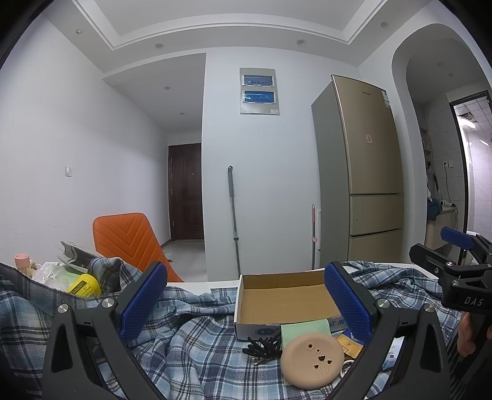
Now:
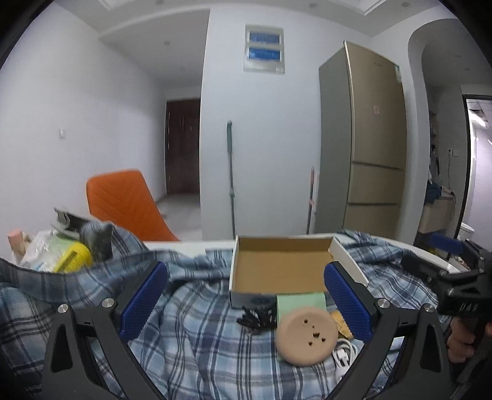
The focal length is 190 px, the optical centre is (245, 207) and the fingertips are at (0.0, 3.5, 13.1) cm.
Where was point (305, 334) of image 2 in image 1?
[310, 358]
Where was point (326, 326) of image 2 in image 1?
[331, 349]
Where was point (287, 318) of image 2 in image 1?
[291, 344]
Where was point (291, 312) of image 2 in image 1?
[296, 339]
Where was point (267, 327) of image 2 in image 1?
[273, 355]
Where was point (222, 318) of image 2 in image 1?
[228, 350]
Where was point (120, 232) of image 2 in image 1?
[128, 268]
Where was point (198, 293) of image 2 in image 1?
[204, 327]
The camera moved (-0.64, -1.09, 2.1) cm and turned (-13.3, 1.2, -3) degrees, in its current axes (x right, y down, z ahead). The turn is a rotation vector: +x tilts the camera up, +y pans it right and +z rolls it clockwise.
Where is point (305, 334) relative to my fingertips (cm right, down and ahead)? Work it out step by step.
Match in image 1: (310, 358)
Lens distortion: too large to triangulate
Estimated depth ≈ 18.7 cm
Right of the camera ≈ 7.4 cm
Down from the camera ≈ 15.7 cm
Offset = (right, down, depth) - fingertips = (7.4, 15.7, 18.7) - (0.0, 3.5, 13.1) = (7.4, 12.2, 5.6) cm
Would closing now pinch that exact spot? no
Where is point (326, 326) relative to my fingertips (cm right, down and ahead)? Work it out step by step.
Match in image 1: (331, 349)
Lens distortion: too large to triangulate
Estimated depth ≈ 19.0 cm
Right of the camera ≈ 10.2 cm
Down from the camera ≈ 15.1 cm
Offset = (right, down, depth) - fingertips = (10.2, 15.1, 19.0) - (0.0, 3.5, 13.1) = (10.2, 11.6, 5.9) cm
Would closing now pinch that exact spot? no
